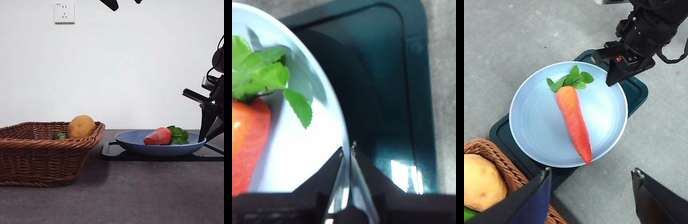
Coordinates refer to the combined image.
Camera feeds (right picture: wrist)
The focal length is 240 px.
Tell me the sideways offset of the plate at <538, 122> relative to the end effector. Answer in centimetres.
left by 9.6 centimetres

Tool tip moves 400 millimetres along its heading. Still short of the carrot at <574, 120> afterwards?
no

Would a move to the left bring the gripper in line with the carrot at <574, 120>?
yes

